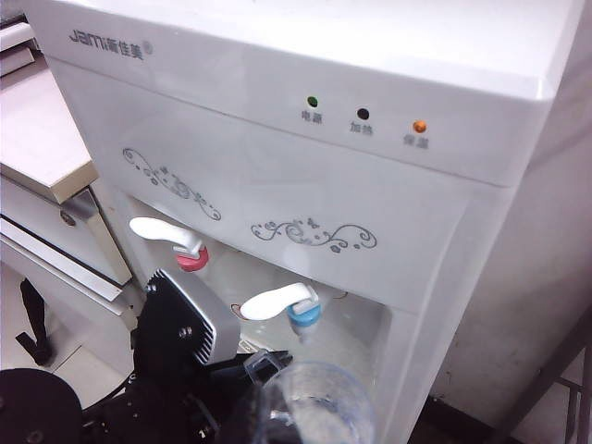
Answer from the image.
Should the TCP slide left or right to align with the red-collared tap at pixel (189, 258)? Answer in a sentence.
Compared with the jaws, the red-collared tap at pixel (189, 258) is off to the left.
Tell me the along-axis distance from the gripper's tips to the red-collared tap at pixel (189, 258). I need it in mm. Answer in a sentence.
The forward offset of the red-collared tap at pixel (189, 258) from the gripper's fingertips along the tool axis is 206 mm.
how far is the white vertical switch at pixel (272, 301) away from the gripper tips
I need it in mm. Answer in a sentence.
From the end effector fingertips to the white vertical switch at pixel (272, 301) it is 183 mm.
